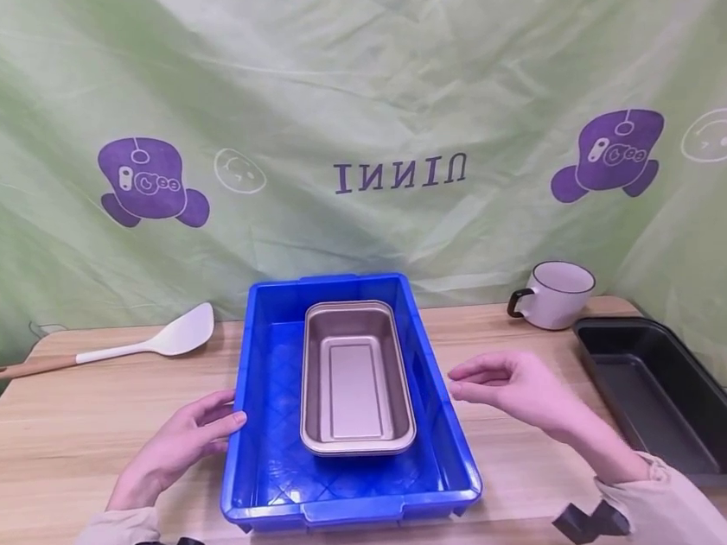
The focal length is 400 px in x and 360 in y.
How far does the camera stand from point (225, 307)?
656mm

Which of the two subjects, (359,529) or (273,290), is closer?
(359,529)

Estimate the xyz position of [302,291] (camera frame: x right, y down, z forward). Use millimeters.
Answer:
(-95, 33, 621)

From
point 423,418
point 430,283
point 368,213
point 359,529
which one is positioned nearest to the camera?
point 359,529

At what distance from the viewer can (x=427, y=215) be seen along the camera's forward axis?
59.6cm

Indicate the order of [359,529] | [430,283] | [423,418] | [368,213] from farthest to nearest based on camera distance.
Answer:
[430,283] > [368,213] > [423,418] > [359,529]

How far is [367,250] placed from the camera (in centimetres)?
61.5

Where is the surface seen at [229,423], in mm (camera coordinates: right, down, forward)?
(-140, 175, 403)

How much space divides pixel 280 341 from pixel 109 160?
36.4cm

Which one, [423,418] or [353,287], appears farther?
[353,287]

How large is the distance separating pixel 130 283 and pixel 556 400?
1.956ft

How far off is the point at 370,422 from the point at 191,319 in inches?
13.45

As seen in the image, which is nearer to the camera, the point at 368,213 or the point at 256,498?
the point at 256,498

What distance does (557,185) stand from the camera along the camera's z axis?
603 mm

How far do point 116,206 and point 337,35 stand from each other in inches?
14.03

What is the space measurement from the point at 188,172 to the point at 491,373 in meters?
0.46

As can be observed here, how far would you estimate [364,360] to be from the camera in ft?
1.93

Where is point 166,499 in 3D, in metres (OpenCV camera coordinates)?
(-0.224, 0.286, 0.428)

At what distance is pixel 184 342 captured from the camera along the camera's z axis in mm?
611

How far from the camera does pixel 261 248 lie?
593 mm

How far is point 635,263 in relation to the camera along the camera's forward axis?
2.269ft

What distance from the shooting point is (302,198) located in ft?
1.80

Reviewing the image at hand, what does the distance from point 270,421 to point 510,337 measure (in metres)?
0.40
